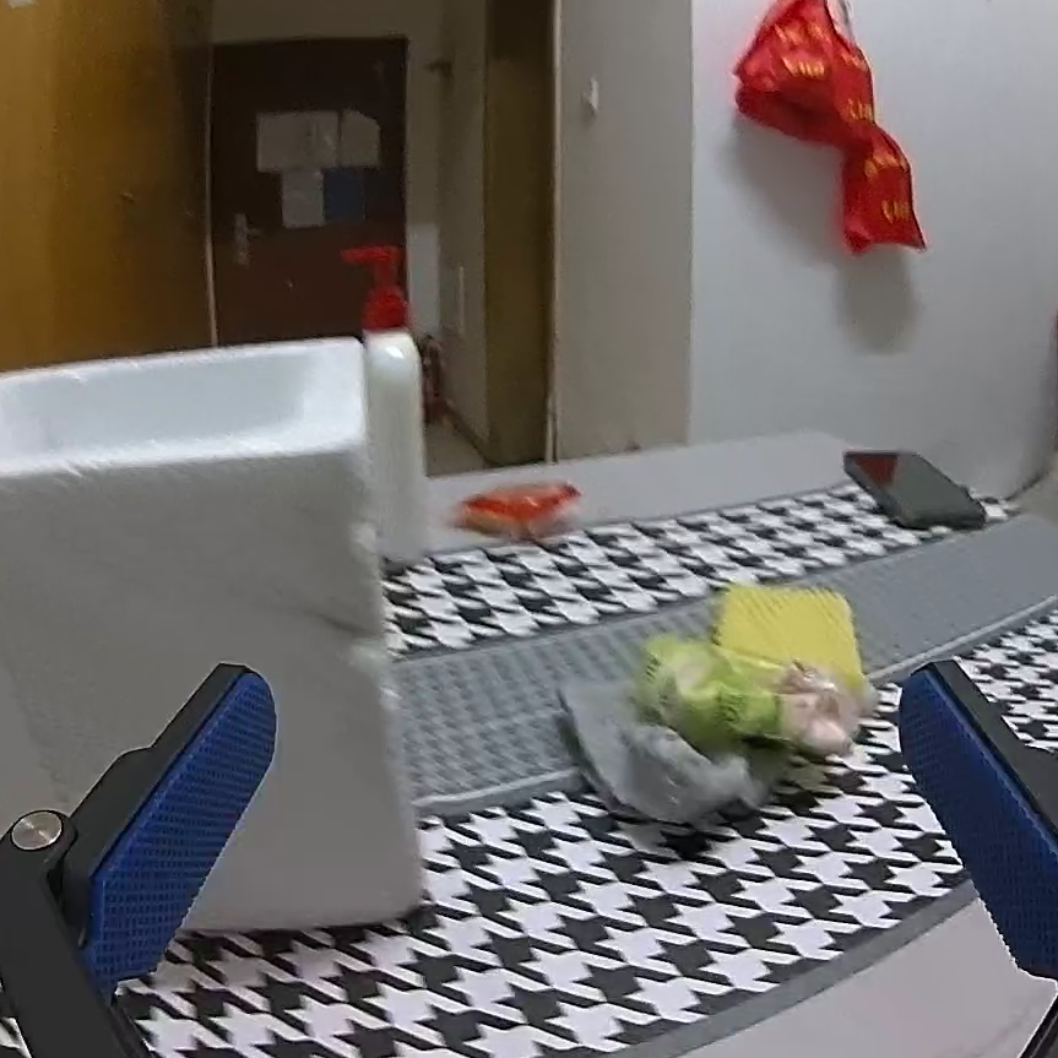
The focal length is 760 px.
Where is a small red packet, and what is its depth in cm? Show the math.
Position in the image: (506, 510)
Endpoints: (456, 516), (568, 508)
Apparent size = sqrt((568 - 456)**2 + (516 - 508)**2) = 112 px
True size ~ 8.2 cm
Depth = focal length * true size / apparent size = 760 * 8.2 / 112 = 55.6 cm
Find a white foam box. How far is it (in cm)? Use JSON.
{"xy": [30, 565], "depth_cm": 14.3}
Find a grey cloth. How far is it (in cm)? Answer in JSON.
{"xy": [636, 759], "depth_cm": 25.3}
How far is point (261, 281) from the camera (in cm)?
358.5
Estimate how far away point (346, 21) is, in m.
3.370
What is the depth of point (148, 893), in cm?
6.5
